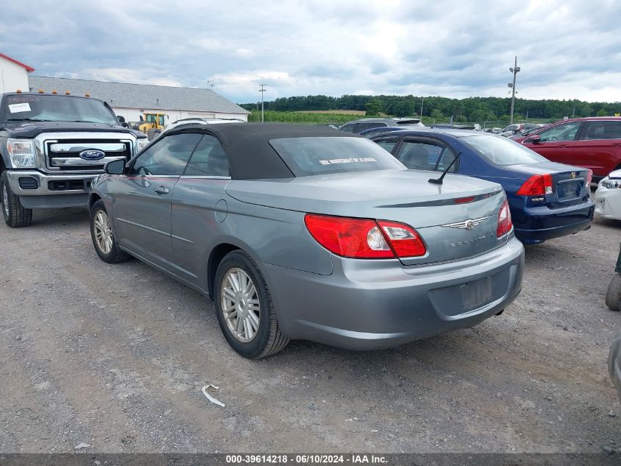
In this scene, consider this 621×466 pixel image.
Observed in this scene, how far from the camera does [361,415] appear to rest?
2.75m

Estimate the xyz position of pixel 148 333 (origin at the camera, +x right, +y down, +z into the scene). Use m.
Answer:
(-1.26, 0.78, 3.80)

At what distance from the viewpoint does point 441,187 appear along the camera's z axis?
10.1 feet

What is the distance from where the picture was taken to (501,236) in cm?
330

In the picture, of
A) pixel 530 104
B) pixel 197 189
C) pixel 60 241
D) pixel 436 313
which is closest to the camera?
pixel 436 313

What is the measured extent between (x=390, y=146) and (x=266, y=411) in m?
4.61

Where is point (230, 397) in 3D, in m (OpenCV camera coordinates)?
(-0.48, 0.99, 2.92)

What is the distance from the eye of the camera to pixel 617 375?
2.17 metres

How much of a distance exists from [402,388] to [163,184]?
2531 millimetres

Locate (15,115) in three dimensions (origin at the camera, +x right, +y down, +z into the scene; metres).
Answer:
(-4.83, -1.93, 7.97)

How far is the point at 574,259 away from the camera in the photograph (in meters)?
5.97

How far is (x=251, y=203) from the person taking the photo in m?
3.14

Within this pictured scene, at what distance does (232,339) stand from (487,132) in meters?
4.85

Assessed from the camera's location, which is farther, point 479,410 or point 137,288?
point 137,288

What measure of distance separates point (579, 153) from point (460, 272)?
30.9 feet

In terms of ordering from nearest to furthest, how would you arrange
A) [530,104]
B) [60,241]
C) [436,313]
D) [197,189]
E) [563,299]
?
1. [436,313]
2. [197,189]
3. [563,299]
4. [60,241]
5. [530,104]

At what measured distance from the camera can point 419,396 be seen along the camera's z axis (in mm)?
2952

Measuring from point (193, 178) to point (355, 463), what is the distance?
94.2 inches

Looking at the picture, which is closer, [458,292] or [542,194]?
[458,292]

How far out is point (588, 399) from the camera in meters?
2.92

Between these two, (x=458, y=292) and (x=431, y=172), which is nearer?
(x=458, y=292)

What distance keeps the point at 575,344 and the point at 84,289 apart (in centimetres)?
433

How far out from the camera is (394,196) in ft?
9.22
